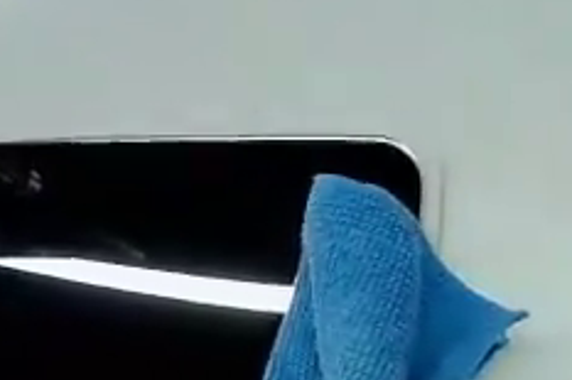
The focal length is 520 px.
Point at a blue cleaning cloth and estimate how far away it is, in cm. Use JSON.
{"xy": [386, 342], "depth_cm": 10.8}
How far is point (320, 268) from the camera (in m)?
0.119
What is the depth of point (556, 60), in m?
0.163
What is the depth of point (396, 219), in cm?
12.4
